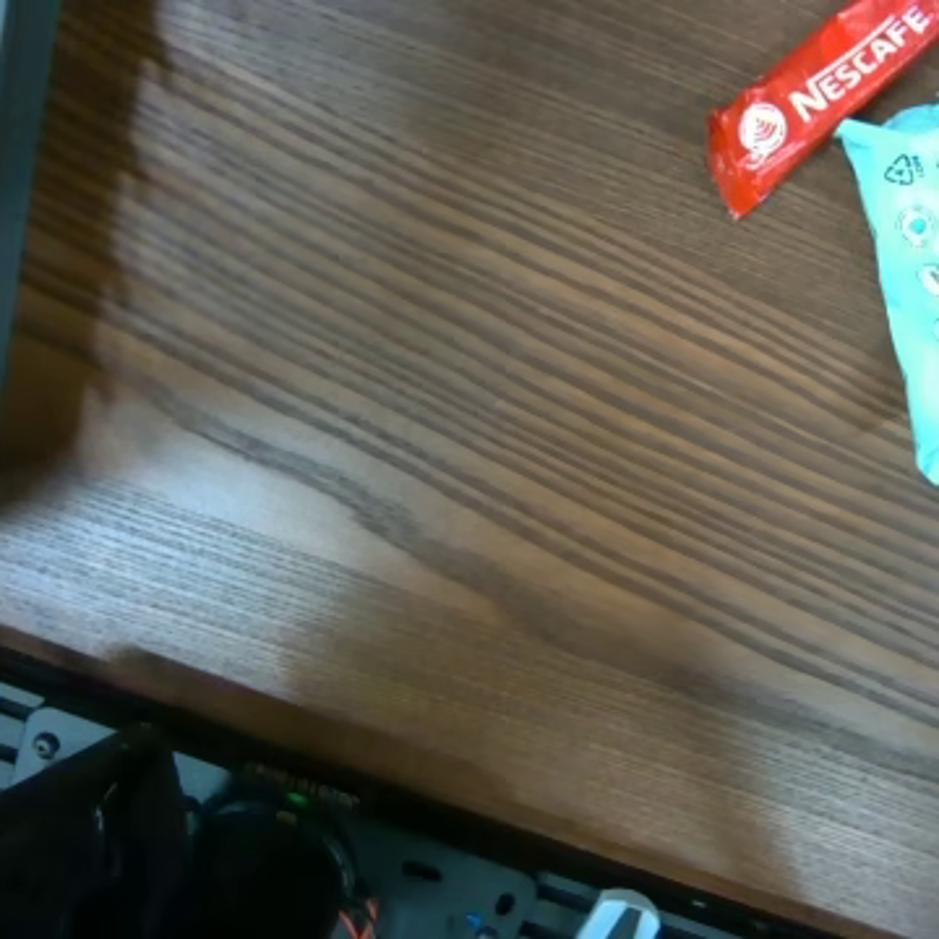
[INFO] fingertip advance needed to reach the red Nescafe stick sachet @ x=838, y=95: 8.6in.
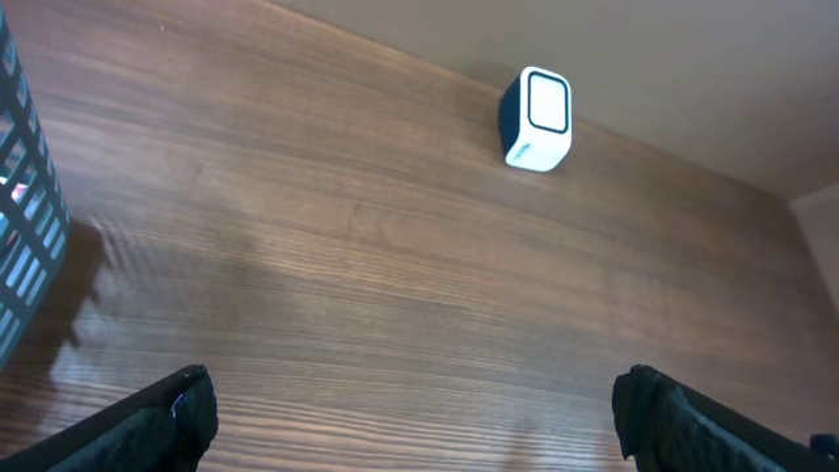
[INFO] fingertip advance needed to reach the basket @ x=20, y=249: 6.2in.
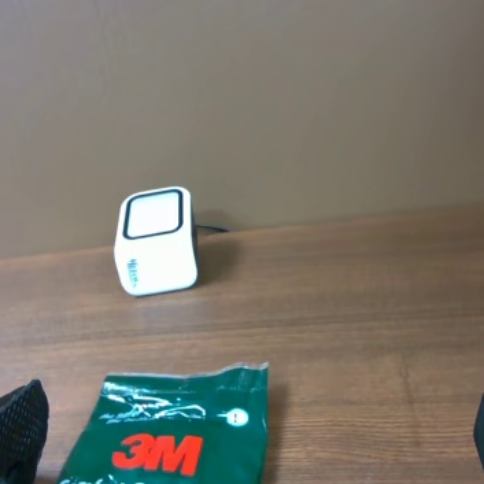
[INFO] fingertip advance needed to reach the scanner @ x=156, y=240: 15.2in.
